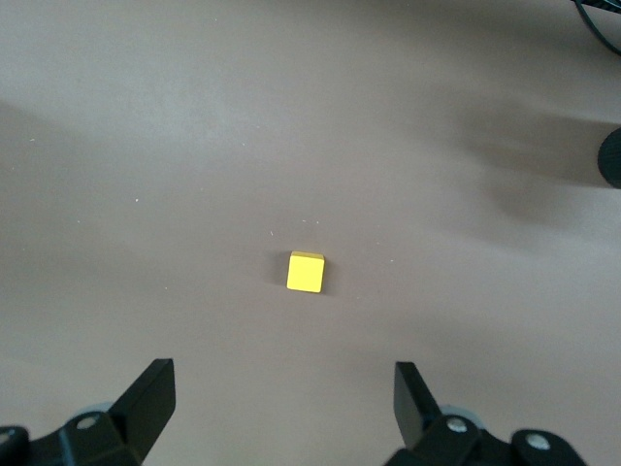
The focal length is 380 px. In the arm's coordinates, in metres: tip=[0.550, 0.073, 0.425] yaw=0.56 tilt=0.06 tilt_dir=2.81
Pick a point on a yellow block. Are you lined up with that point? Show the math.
Yellow block: pixel (305, 277)
Spot straight below the gripper: (313, 257)
Offset right in the image ~ -0.012 m
Offset up in the image ~ -0.027 m
Image right, in the arm's axes = (cos(yaw), sin(yaw)) = (cos(0.56), sin(0.56)) = (0.847, 0.531)
Image up, in the arm's axes = (-sin(yaw), cos(yaw)) = (-0.531, 0.847)
Move = offset right * image right + offset up * image up = -0.012 * (0.847, 0.531) + (-0.027) * (-0.531, 0.847) = (0.004, -0.029) m
New position = tip + move = (0.550, 0.073) + (0.004, -0.029) = (0.554, 0.044) m
Distance to move = sqrt(0.004**2 + (-0.029)**2) = 0.029 m
Lined up (within 0.02 m)? 0.029 >= 0.02, so no
